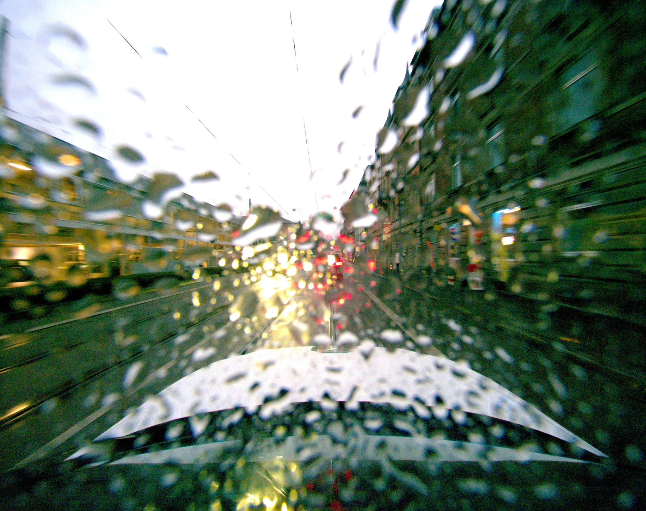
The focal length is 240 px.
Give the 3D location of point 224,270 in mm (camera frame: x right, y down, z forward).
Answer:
(-8242, 1311, 19435)

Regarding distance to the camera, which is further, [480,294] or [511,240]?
[511,240]

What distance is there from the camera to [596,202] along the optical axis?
19.8ft

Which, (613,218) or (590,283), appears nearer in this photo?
(613,218)

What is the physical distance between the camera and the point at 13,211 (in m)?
9.98

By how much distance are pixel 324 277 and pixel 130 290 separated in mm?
9306

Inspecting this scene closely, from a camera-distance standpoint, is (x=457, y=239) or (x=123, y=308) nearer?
(x=123, y=308)

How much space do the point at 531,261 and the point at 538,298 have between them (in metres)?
1.19

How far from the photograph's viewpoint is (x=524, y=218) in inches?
327

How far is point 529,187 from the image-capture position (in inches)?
321

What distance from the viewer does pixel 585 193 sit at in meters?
6.62

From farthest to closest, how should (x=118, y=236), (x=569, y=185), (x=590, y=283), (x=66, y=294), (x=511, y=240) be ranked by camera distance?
(x=118, y=236)
(x=511, y=240)
(x=66, y=294)
(x=569, y=185)
(x=590, y=283)

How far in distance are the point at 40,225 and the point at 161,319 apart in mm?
11738

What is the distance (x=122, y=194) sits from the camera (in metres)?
15.2

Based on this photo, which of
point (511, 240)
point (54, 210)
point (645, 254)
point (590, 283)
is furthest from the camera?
point (54, 210)

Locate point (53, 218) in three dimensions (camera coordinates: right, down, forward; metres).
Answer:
(-12.97, -1.68, 11.45)

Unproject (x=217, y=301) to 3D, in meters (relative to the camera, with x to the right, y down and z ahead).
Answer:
(-3.64, 1.55, 7.99)

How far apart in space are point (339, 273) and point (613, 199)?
440 inches

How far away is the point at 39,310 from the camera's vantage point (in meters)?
6.71

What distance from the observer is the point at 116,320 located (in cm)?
568

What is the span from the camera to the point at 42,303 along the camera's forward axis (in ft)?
23.0

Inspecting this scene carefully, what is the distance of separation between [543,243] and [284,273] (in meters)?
16.6

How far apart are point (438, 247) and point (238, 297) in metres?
12.1
